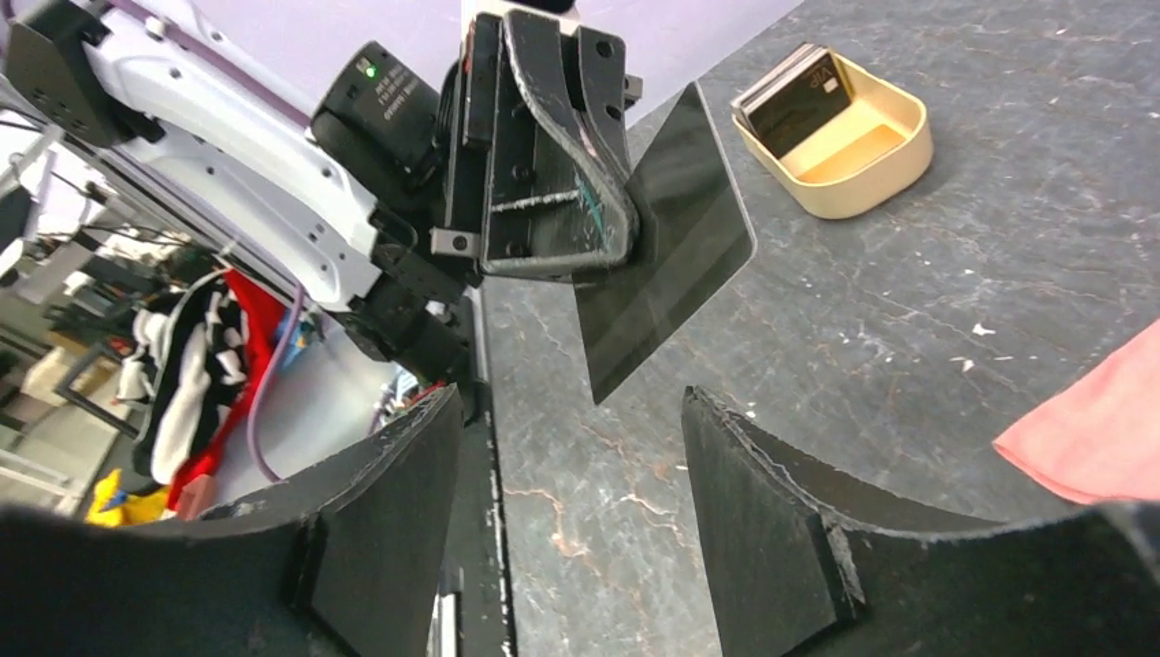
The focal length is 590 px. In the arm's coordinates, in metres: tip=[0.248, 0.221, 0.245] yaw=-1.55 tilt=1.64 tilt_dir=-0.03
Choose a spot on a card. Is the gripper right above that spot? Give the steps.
Card: at (672, 260)
Spot straight below the gripper: (821, 645)
Gap right in the picture ≈ 0.034 m, after correcting for the viewing angle (in raw pixels, the point is left of the landing spot)
Gap up in the picture ≈ 0.026 m
Picture right, in the arm's axes = (cos(yaw), sin(yaw)) = (cos(-1.55), sin(-1.55)) = (0.021, -1.000)
Picture up, in the arm's axes = (-sin(yaw), cos(yaw)) = (1.000, 0.021)
Move = gap right * picture right + gap up * picture up = 0.034 * (0.021, -1.000) + 0.026 * (1.000, 0.021) = (0.027, -0.033) m
Goal = tip + move = (0.248, 0.221) + (0.027, -0.033) = (0.275, 0.188) m
Length of the move = sqrt(0.027^2 + (-0.033)^2) = 0.043 m
Lined up (within 0.02 m)? 0.043 >= 0.02, so no
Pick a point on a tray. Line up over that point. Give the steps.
Tray: at (877, 173)
Spot straight below the gripper: (821, 645)
Gap right in the picture ≈ 0.130 m
Gap up in the picture ≈ 0.281 m
Picture right, in the arm's axes = (cos(yaw), sin(yaw)) = (cos(-1.55), sin(-1.55)) = (0.021, -1.000)
Picture up, in the arm's axes = (-sin(yaw), cos(yaw)) = (1.000, 0.021)
Move = gap right * picture right + gap up * picture up = 0.130 * (0.021, -1.000) + 0.281 * (1.000, 0.021) = (0.284, -0.124) m
Goal = tip + move = (0.248, 0.221) + (0.284, -0.124) = (0.532, 0.097) m
Length of the move = sqrt(0.284^2 + (-0.124)^2) = 0.310 m
Already lined up (within 0.02 m)? 0.310 >= 0.02, so no
